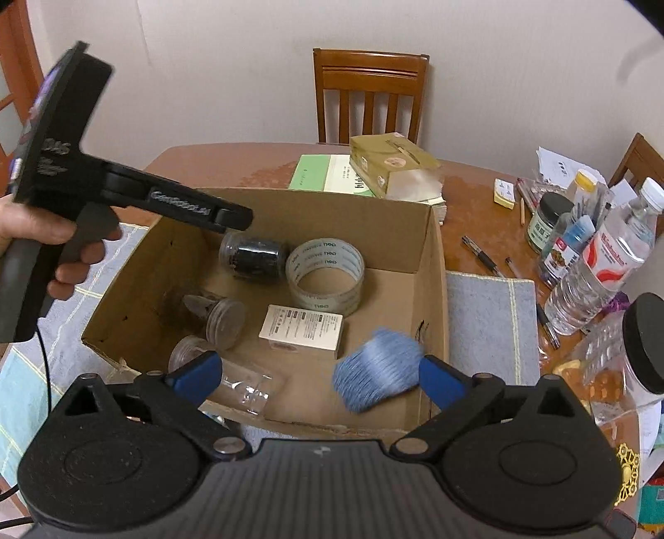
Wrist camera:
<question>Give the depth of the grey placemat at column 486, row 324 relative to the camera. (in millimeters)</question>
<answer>317 millimeters</answer>
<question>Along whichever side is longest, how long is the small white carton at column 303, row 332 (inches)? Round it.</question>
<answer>3 inches</answer>
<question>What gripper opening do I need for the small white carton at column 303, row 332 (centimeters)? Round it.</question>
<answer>4 centimeters</answer>
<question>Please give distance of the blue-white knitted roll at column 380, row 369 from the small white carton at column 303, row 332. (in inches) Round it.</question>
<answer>3 inches</answer>
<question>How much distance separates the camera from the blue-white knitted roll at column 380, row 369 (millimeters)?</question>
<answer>254 millimeters</answer>
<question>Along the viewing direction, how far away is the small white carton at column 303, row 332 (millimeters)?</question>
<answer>302 millimeters</answer>
